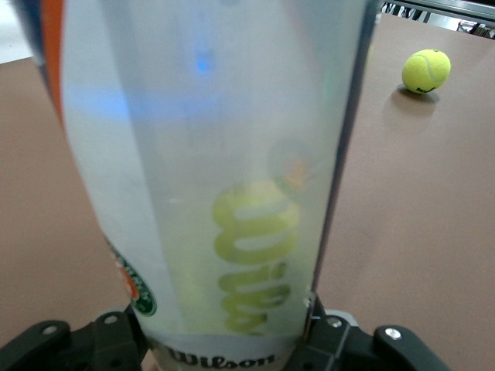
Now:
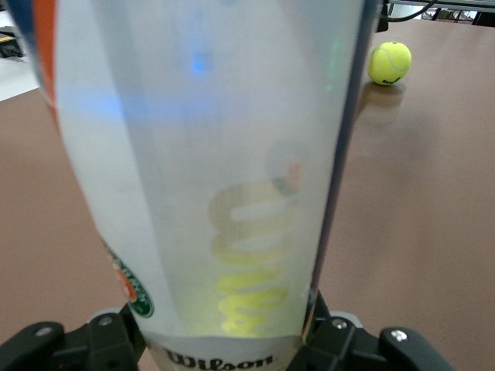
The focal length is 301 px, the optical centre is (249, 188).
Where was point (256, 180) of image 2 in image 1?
moved
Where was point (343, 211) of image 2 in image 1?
[363, 212]
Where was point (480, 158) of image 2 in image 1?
out of view
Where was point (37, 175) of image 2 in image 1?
[63, 135]
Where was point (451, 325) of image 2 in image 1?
[463, 341]
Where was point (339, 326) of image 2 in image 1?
on the gripper
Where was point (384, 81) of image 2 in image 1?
[418, 89]
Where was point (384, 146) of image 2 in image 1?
[411, 154]
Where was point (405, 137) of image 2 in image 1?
[434, 148]
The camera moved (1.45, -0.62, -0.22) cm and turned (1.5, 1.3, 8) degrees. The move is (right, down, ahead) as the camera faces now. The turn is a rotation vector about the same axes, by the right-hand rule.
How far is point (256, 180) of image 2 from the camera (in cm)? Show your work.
In image 1: it moved, so can't triangulate
Estimated depth ≈ 6.8 cm
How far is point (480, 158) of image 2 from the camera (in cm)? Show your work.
In image 1: out of view, so can't triangulate
Estimated depth ≈ 35.0 cm
